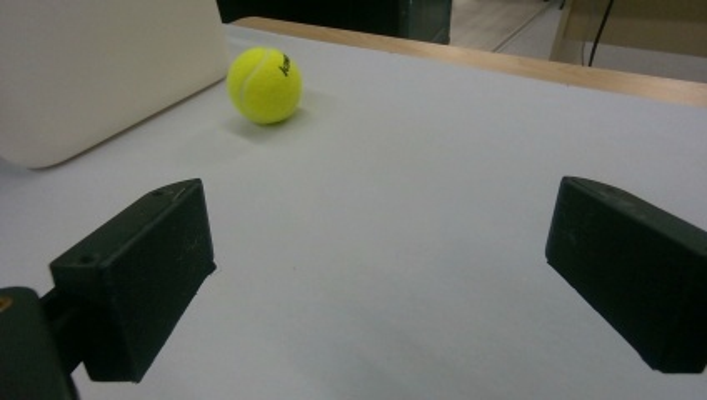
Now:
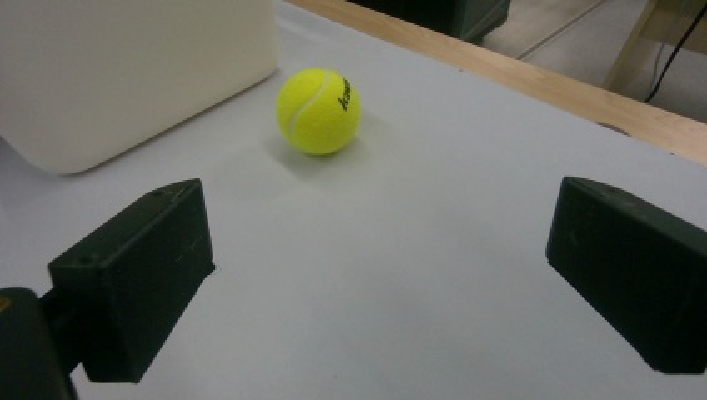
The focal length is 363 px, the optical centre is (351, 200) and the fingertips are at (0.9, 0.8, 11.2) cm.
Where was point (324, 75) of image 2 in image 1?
[265, 50]
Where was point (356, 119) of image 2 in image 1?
[298, 85]
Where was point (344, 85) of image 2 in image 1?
[283, 57]
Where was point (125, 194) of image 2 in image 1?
[99, 185]
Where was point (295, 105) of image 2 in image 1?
[243, 75]
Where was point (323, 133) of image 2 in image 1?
[269, 97]
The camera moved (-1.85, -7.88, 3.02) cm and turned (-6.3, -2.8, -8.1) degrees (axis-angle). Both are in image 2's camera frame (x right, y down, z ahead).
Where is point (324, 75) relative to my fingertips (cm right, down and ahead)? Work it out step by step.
Same point in image 1: (265, 50)
Lens distortion: small
Without the rotation = (265, 50) rotated by (6.3, 2.8, 8.1) degrees = (305, -8)
Shift in y = -8 - 75 = -83 px
Pixels from centre = -8 - 200 = -208 px
Depth = (focal length × move down - pixels from centre × move ahead) / shift = (363 × (-7.88) - (-208) × 3.02) / (-83) = (-2860.44 - (-628.16)) / (-83) = -2232.28 / (-83) = 26.9 cm
Right of the camera = (x - centre x) × depth / focal length = (324 - 351) × 26.9 / 363 = -2.0 cm
Down from the camera = (y - centre y) × depth / focal length = (75 - 200) × 26.9 / 363 = -9.3 cm
From the fingertips = (right, down, depth) - fingertips = (-2.0, -9.3, 26.9) - (0.9, 0.8, 11.2) = (-2.9, -10.1, 15.7) cm
Between the fingers? no
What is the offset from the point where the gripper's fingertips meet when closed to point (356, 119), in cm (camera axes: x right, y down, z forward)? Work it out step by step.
Same point in image 1: (298, 85)
Lens distortion: small
Without the rotation = (298, 85) rotated by (6.3, 2.8, 8.1) degrees = (334, 35)
Shift in y = 35 - 119 = -84 px
Pixels from centre = 35 - 200 = -165 px
Depth = (focal length × move down - pixels from centre × move ahead) / shift = (363 × (-7.88) - (-165) × 3.02) / (-84) = (-2860.44 - (-498.3)) / (-84) = -2362.14 / (-84) = 28.1 cm
Right of the camera = (x - centre x) × depth / focal length = (356 - 351) × 28.1 / 363 = 0.4 cm
Down from the camera = (y - centre y) × depth / focal length = (119 - 200) × 28.1 / 363 = -6.3 cm
From the fingertips = (right, down, depth) - fingertips = (0.4, -6.3, 28.1) - (0.9, 0.8, 11.2) = (-0.5, -7.1, 16.9) cm
Between the fingers? no
